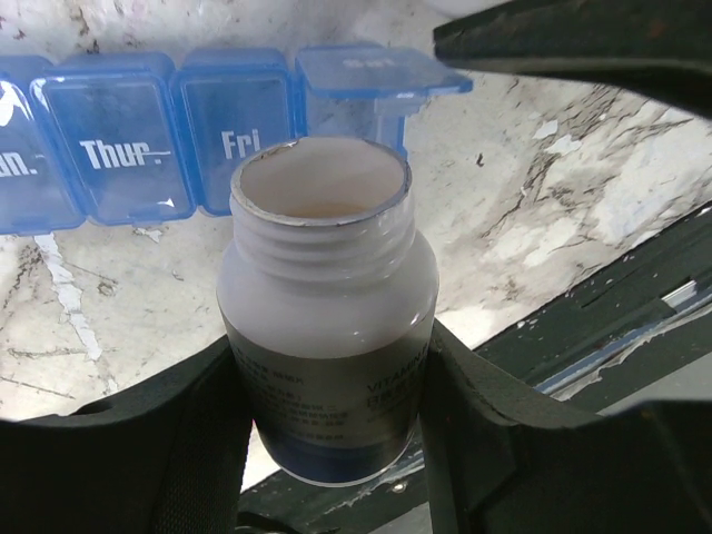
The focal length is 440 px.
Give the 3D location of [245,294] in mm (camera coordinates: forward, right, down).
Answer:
(86, -23, 4)

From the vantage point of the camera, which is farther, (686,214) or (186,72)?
(686,214)

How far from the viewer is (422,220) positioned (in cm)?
16.3

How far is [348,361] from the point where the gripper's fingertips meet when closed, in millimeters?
65

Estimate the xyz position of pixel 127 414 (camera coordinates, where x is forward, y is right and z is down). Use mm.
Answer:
(69, -37, 23)

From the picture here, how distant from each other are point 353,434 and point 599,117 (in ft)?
0.435

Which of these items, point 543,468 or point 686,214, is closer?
point 543,468

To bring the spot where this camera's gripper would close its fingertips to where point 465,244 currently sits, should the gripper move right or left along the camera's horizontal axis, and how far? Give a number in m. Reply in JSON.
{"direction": "right", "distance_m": 0.049}

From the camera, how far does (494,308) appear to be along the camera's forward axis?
0.664ft

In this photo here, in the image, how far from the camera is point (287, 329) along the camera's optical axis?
8.3cm

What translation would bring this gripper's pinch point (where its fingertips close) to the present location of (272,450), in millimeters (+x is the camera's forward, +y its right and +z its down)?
(-32, -17, 29)

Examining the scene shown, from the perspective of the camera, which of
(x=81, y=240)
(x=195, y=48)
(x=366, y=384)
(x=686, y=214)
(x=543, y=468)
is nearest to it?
(x=543, y=468)

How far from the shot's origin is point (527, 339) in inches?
8.82

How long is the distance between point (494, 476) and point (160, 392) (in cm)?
6.2

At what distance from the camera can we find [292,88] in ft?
0.338

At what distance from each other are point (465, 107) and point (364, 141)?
59 mm

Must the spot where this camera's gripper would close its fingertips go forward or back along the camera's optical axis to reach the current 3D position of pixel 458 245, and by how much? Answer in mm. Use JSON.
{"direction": "forward", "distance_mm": 24}

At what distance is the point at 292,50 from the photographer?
0.118 meters

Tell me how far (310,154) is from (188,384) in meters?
0.054

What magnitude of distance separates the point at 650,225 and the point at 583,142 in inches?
2.43

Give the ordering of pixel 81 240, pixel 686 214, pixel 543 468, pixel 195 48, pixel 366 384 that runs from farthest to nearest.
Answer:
1. pixel 686 214
2. pixel 81 240
3. pixel 195 48
4. pixel 366 384
5. pixel 543 468

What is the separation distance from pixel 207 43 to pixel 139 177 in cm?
3.9

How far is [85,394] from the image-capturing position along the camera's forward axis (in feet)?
0.615

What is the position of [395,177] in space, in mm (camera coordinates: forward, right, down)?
(88, 7, -19)

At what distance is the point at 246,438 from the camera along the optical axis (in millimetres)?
124

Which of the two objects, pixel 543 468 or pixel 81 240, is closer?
pixel 543 468

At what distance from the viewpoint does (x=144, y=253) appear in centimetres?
14.9
